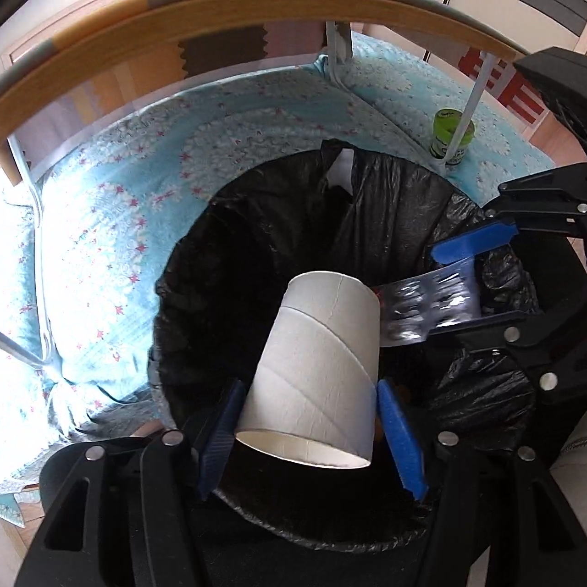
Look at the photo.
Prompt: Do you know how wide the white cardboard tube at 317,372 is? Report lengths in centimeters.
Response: 5.1 centimeters

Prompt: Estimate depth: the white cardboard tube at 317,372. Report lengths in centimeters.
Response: 10.7 centimeters

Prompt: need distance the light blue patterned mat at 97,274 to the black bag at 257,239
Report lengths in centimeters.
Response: 25.9 centimeters

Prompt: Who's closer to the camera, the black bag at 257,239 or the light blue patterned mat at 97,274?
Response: the black bag

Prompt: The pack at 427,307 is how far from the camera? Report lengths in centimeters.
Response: 16.1 centimeters

